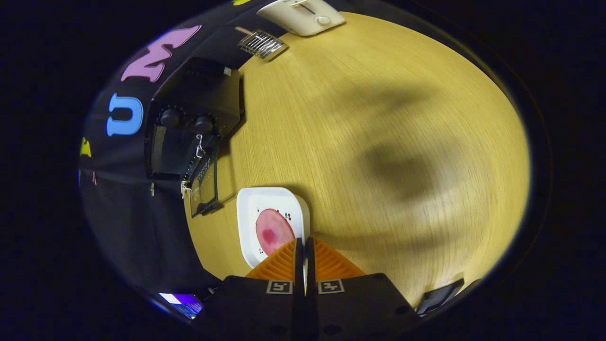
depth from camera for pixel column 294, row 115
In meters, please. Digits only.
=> 0.194
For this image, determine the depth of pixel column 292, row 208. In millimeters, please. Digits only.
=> 179
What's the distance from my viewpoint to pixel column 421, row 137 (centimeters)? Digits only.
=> 11.1
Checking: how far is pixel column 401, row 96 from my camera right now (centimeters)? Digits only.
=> 11.6
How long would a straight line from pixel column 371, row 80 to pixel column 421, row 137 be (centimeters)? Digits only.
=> 9.2
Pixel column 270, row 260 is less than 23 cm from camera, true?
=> Yes
